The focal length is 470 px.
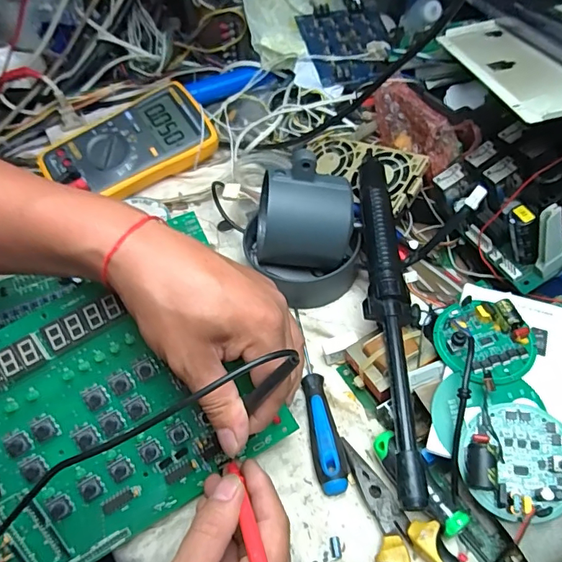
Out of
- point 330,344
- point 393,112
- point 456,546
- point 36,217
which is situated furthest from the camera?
point 393,112

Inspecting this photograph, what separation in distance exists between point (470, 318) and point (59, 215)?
281 mm

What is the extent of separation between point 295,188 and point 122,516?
0.273 meters

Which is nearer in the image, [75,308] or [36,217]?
[36,217]

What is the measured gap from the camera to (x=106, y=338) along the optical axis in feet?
1.024

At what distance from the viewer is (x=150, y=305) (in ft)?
0.815

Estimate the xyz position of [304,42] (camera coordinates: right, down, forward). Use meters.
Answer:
(0.029, -0.280, 0.580)

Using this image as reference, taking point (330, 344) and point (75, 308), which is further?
point (330, 344)

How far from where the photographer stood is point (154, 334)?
25.3 cm

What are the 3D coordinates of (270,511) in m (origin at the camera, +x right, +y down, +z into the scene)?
(-0.006, 0.134, 0.261)

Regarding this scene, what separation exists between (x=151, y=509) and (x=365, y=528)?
14.6 cm

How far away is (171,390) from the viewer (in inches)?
12.42

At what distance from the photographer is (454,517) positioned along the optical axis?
28.0cm

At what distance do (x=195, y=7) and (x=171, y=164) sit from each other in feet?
0.871

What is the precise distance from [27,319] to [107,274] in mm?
91

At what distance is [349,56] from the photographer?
22.03 inches

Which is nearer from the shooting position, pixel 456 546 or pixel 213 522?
pixel 213 522

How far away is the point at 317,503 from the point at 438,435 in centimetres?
9.6

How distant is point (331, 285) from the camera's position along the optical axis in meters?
0.432

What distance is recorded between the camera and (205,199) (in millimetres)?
521

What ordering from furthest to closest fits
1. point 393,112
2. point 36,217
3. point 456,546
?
point 393,112, point 456,546, point 36,217

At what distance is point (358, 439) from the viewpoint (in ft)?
1.133

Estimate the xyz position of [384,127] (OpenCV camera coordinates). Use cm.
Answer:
(10.4, -15.3, 48.3)
